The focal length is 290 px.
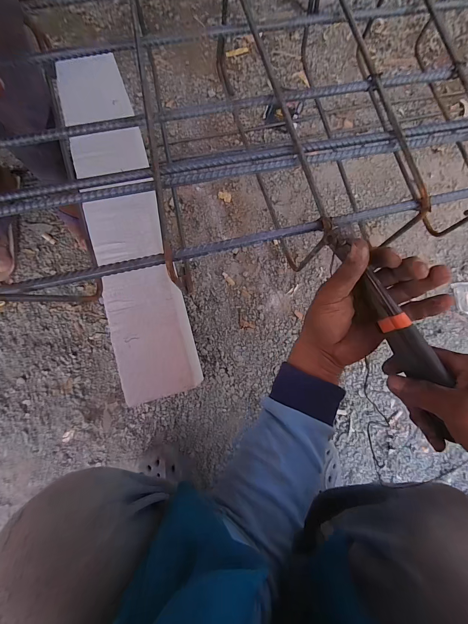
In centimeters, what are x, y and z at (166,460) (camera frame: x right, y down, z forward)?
(-12.3, 26.9, 52.4)

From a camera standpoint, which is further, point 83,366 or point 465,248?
point 465,248

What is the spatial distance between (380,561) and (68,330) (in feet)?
2.002

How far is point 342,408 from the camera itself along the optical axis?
60.5cm

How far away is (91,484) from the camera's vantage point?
24.4 centimetres

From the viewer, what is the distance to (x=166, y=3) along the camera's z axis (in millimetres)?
758

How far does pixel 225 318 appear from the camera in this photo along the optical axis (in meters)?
0.629

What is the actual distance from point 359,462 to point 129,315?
537mm

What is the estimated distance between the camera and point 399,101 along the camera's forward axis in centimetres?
75.3

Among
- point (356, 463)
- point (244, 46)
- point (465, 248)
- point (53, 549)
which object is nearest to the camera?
point (53, 549)

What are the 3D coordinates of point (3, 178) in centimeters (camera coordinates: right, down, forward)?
(-47.2, -27.4, 59.3)

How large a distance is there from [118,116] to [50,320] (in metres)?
0.410

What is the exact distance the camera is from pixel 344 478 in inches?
22.94

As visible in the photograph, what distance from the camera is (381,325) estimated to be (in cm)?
28.6

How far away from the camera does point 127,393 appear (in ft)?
1.309

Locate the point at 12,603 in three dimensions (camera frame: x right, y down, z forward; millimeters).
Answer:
(-141, 185, 184)

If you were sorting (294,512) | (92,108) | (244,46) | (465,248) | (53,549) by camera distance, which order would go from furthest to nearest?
1. (244,46)
2. (465,248)
3. (92,108)
4. (294,512)
5. (53,549)

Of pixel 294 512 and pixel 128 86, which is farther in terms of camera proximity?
pixel 128 86

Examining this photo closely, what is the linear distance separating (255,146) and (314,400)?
2.070ft

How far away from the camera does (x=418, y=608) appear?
18.8 centimetres

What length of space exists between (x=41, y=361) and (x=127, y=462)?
0.266 metres

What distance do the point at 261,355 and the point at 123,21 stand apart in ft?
2.995

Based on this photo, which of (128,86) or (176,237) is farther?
(128,86)
